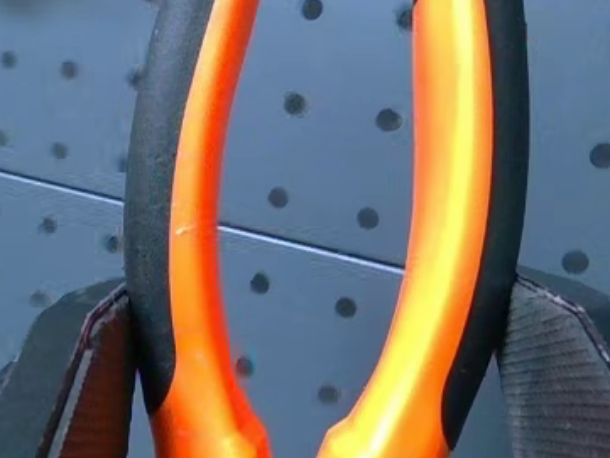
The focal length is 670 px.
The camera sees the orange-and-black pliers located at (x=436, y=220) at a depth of nine centimetres.
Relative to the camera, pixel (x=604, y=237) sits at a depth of eighteen centimetres.
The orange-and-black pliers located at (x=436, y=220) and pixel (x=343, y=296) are twelve centimetres apart.
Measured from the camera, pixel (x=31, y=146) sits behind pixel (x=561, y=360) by fifteen centimetres.
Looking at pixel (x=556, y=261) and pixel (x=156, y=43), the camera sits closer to pixel (x=156, y=43).
